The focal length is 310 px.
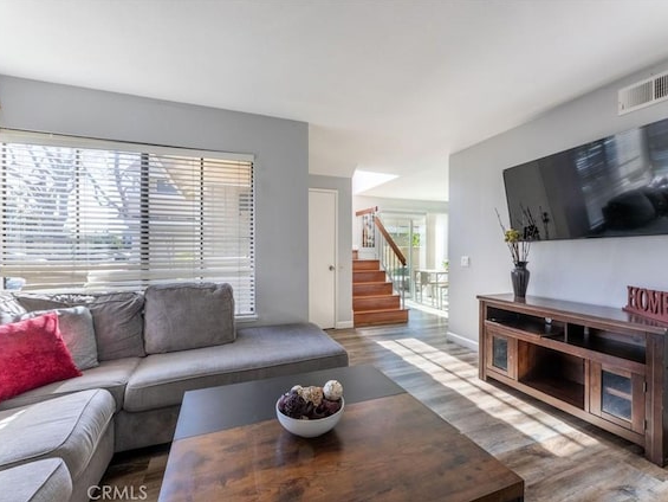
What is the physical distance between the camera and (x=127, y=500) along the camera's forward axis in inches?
63.1

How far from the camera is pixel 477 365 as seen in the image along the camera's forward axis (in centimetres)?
325

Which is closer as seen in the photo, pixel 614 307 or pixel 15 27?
pixel 15 27

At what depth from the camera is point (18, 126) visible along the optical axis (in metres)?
2.43

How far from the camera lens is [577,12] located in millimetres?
1591

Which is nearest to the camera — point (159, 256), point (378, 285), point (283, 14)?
point (283, 14)

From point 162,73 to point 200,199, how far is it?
997 millimetres

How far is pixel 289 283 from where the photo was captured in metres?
3.12

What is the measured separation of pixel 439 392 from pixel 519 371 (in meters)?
0.69

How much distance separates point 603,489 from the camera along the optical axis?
5.10 ft

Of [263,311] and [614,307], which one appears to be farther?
[263,311]

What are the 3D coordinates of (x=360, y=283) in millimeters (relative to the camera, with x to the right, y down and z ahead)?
(478, 586, 5623)

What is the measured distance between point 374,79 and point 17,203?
2.80 meters

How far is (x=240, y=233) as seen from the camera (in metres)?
3.01

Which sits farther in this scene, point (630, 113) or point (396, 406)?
point (630, 113)

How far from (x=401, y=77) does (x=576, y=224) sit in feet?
5.97

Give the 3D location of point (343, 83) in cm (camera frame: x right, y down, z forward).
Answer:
(8, -127, 237)

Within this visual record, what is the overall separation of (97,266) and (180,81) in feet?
5.26

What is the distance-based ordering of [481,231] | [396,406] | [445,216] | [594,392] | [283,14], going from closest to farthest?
[396,406] → [283,14] → [594,392] → [481,231] → [445,216]

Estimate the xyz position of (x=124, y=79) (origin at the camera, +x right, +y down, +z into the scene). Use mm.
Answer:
(-1561, -1278, 2404)

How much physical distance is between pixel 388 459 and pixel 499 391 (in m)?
2.13

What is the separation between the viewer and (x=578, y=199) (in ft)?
7.89

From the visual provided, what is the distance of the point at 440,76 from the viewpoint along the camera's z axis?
7.28 feet
